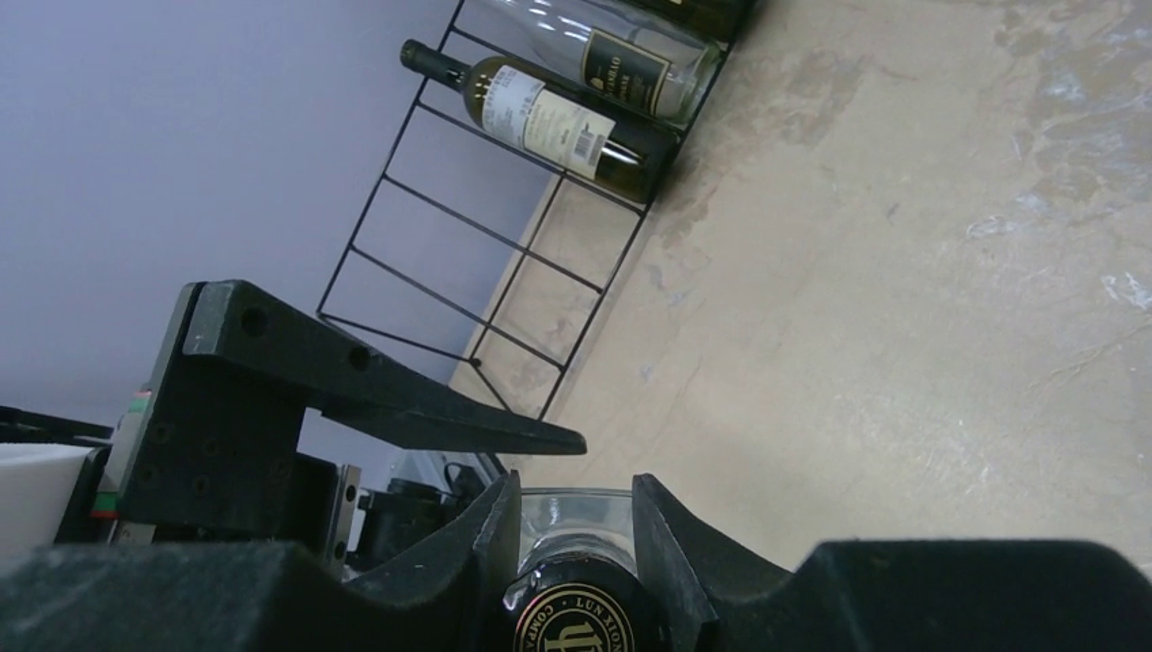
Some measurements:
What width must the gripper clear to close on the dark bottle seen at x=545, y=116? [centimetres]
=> 7.6 cm
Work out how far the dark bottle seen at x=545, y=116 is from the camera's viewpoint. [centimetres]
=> 54.5 cm
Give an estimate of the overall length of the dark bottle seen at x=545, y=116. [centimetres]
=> 29.4 cm
